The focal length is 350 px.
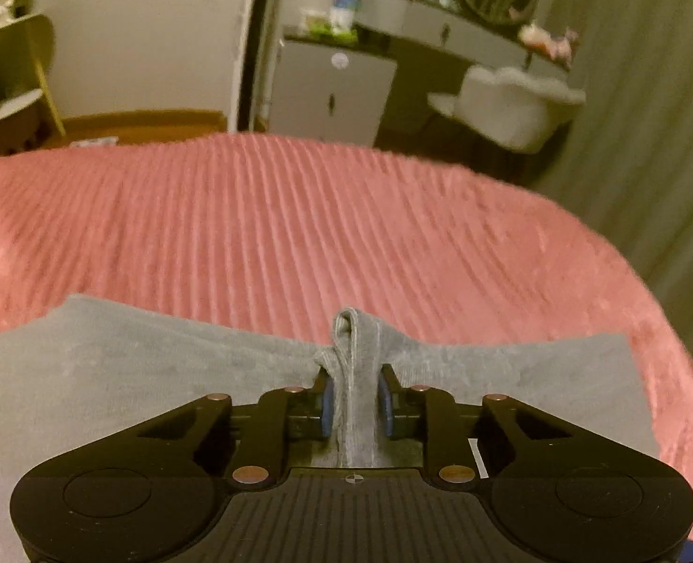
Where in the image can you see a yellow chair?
[14, 72]

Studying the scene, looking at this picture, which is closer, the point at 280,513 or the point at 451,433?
the point at 280,513

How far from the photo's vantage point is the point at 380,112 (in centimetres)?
117.1

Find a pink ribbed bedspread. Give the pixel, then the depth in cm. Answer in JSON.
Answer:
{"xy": [333, 232], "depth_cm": 27.7}

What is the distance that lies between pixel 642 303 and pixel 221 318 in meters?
0.508

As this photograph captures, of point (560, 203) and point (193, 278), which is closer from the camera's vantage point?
point (193, 278)

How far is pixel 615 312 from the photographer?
316mm

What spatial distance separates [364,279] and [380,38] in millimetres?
1178

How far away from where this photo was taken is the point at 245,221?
0.262 meters

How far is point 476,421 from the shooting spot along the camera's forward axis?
9.0cm

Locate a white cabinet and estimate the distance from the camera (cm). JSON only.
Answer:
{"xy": [328, 92], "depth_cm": 107.9}

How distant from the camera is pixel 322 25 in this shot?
1073mm

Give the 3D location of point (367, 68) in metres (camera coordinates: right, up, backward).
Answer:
(0.068, 0.721, -1.031)

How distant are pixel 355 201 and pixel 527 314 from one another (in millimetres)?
180

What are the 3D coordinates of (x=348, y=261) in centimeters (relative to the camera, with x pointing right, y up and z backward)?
(0.2, 1.5, -25.8)

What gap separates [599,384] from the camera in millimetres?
186

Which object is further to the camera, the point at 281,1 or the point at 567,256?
the point at 281,1

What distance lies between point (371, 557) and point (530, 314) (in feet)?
0.895

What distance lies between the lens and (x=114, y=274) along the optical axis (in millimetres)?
198

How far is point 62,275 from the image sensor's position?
18.4 centimetres
